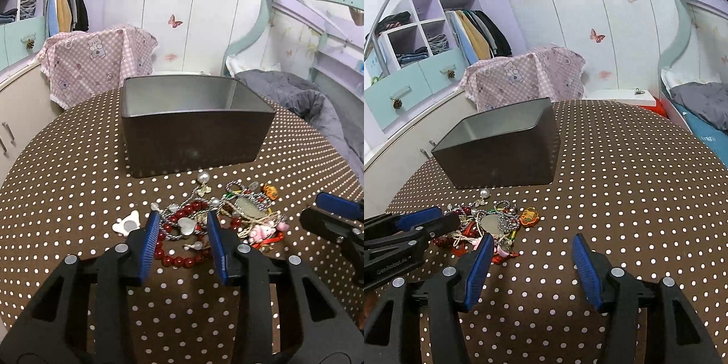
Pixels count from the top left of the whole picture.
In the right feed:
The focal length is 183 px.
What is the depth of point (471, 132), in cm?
22.3
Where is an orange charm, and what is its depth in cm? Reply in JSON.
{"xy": [530, 217], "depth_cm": 16.3}
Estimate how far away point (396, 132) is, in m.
0.68
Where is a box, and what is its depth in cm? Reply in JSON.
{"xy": [497, 149], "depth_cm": 17.7}
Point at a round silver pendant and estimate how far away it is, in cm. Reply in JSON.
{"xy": [492, 223], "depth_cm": 16.9}
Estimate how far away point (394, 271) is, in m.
0.09
